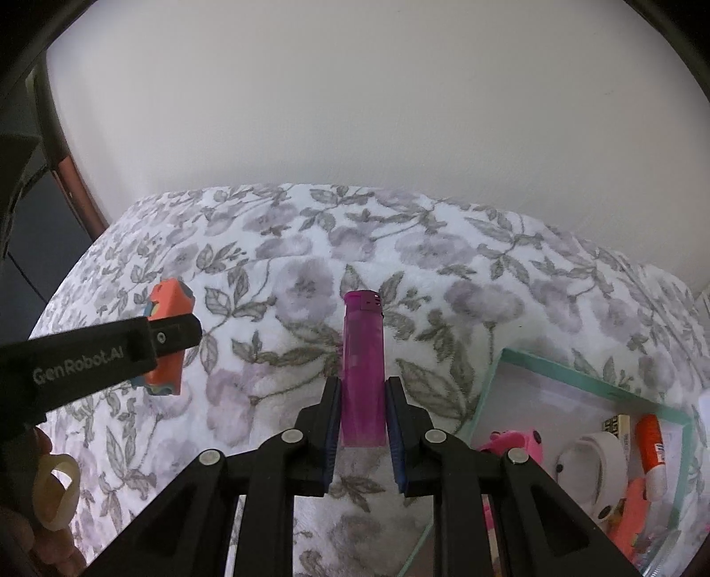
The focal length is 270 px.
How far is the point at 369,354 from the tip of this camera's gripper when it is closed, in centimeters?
1.8

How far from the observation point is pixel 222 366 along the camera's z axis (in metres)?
0.206

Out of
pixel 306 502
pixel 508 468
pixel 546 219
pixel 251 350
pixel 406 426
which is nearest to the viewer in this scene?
pixel 508 468

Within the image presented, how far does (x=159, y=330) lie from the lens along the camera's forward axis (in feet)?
0.344

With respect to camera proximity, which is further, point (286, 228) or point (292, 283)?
point (286, 228)

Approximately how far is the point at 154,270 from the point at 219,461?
1.200 ft

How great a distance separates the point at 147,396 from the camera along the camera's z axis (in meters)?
0.192

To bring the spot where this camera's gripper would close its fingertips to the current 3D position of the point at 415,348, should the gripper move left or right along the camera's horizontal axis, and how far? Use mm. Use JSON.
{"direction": "right", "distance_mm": 40}

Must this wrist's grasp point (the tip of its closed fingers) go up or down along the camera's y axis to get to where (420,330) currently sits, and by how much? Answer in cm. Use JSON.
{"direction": "up", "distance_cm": 2.3}

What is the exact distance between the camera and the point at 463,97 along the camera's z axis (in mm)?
225

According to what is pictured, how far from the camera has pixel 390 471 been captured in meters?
0.150

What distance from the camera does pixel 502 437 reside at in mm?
128

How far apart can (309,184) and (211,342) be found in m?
0.270

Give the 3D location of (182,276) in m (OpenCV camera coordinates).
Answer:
(-0.220, -0.046, 0.286)

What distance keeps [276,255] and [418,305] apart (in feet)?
0.526

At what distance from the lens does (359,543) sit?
121 millimetres

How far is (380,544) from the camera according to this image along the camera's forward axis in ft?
0.395

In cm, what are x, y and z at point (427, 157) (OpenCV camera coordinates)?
(8.5, -19.6, 29.7)

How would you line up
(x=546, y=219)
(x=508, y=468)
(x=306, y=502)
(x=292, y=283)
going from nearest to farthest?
(x=508, y=468) < (x=306, y=502) < (x=292, y=283) < (x=546, y=219)

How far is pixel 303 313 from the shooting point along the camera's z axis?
9.03 inches

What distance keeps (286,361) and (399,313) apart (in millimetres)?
97

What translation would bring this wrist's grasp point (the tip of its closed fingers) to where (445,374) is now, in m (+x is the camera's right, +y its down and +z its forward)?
(0.060, 0.007, 0.055)

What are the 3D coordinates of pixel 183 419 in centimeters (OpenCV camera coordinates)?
(-14.5, 8.8, 17.8)

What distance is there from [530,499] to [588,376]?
0.142m

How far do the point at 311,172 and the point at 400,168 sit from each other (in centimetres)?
14.2

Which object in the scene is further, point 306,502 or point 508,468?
point 306,502

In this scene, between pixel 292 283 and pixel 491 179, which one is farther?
pixel 491 179
